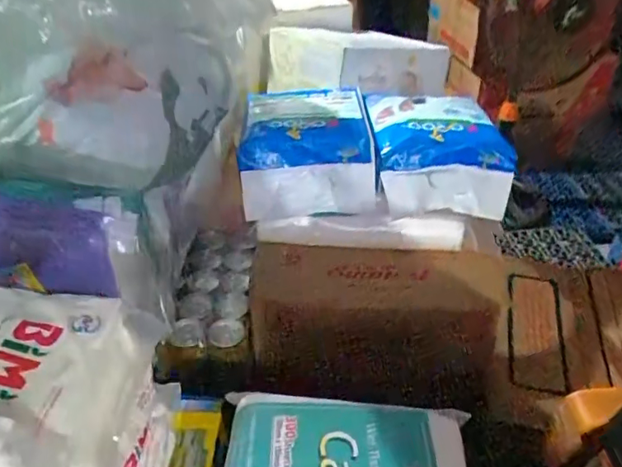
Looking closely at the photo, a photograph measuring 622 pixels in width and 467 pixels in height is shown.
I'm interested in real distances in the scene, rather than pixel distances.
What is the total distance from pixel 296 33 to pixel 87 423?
827mm

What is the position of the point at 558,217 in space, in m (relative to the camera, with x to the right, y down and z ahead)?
(0.799, -0.052, 1.682)

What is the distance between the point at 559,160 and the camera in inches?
66.78

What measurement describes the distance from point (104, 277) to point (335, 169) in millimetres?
320

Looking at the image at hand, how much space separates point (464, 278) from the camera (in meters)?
0.800

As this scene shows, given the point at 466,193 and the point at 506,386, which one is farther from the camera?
the point at 506,386

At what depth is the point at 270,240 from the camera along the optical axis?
2.497ft

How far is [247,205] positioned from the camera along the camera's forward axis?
2.291 ft

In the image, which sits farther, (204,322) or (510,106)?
(510,106)

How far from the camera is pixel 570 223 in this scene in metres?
1.707

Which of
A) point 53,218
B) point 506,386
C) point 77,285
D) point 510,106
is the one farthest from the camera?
point 510,106

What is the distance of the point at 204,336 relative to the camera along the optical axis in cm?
73.8

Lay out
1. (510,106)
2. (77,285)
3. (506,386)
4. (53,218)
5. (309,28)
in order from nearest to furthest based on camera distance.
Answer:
(53,218) → (77,285) → (506,386) → (309,28) → (510,106)

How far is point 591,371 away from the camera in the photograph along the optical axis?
89.5 centimetres

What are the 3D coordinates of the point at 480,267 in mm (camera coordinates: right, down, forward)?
(260, 53, 801)

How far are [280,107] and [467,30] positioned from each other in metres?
1.228

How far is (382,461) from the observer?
0.423 meters

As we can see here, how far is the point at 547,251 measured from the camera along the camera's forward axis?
1.597 metres

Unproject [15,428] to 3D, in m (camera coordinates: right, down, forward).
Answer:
(-0.180, 0.118, 0.317)

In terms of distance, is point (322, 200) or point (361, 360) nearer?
point (322, 200)

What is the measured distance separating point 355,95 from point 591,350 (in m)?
0.599

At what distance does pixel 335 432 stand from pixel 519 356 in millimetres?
551

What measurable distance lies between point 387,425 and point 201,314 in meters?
0.373
